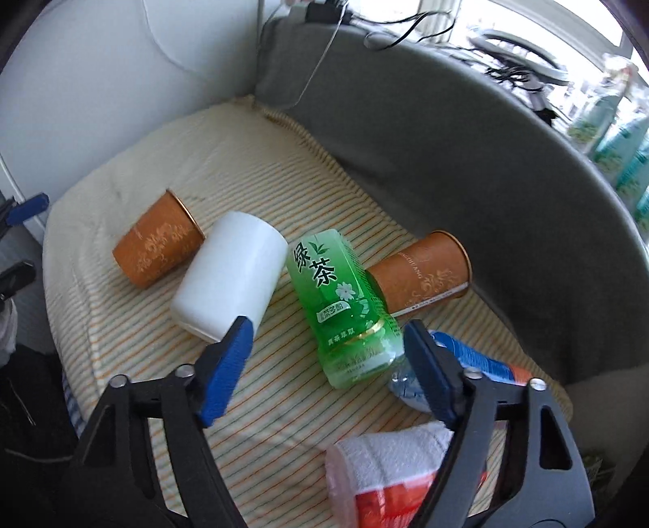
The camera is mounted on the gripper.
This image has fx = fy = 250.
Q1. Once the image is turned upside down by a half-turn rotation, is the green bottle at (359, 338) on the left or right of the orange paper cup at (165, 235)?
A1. left

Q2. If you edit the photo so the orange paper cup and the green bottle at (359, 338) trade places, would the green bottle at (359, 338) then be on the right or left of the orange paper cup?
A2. left

